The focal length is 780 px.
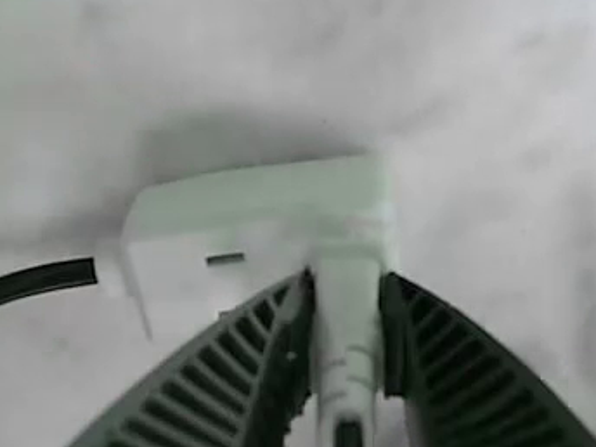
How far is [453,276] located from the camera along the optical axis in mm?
173

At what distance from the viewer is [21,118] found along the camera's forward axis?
0.523ft

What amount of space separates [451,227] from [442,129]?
0.02 metres

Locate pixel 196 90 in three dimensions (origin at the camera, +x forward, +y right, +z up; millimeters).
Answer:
(155, -20, 26)

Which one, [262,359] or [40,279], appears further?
[40,279]

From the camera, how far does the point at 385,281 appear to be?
0.13 m

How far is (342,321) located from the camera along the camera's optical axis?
12.2 centimetres

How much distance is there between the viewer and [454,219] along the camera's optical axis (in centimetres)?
16.6

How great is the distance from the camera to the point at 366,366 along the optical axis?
119mm

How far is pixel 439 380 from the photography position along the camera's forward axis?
0.11 meters

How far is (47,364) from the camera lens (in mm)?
184

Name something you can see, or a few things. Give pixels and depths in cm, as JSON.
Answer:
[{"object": "white two-prong plug", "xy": [347, 340], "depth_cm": 12.0}, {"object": "white outlet socket", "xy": [253, 217], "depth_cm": 15.3}]

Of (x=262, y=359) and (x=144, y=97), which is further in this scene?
(x=144, y=97)

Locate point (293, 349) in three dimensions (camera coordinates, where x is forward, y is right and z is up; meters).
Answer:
(0.116, -0.001, -0.018)

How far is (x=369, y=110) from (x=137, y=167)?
4.9cm

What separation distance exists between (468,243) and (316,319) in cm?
5.7

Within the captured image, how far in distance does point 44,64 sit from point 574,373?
0.14 metres

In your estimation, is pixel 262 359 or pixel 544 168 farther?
pixel 544 168
